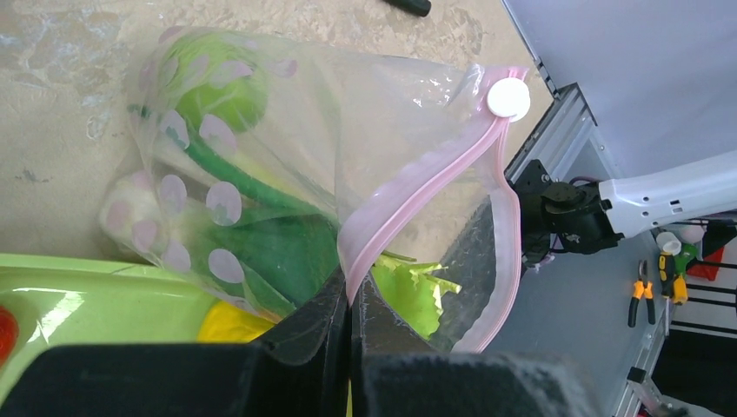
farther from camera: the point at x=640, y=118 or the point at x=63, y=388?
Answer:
the point at x=640, y=118
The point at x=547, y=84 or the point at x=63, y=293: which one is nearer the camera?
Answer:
the point at x=63, y=293
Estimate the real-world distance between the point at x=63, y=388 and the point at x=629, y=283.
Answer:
94 cm
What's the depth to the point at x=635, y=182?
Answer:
45 cm
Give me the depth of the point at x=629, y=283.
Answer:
77 cm
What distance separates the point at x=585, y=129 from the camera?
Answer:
71 cm
